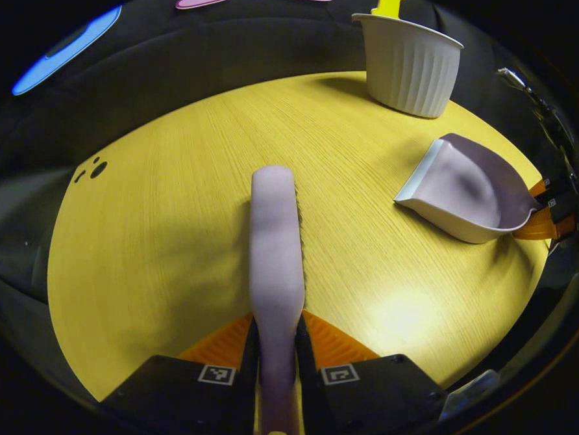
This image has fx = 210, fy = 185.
Depth to the surface at (322, 149), please. I need it in millimetres. Number only.

249

how far the surface at (115, 199) from the surface at (220, 308)
I need it in millimetres. Number only.

251

How far is the surface at (166, 285) from me, looking through this camera? I need it in millimetres. Number only.

163

Which is further off, the surface at (383, 205) or the surface at (220, 308)?

surface at (383, 205)

I'd like to know the distance between the surface at (337, 231) and the surface at (166, 285). I need it in millimetres. Number only.

172

Do you think the surface at (337, 231) or the surface at (115, 199) is closer to the camera?

surface at (337, 231)

In this image, is the surface at (210, 293) over 400 mm away from the camera? (yes/no)

no

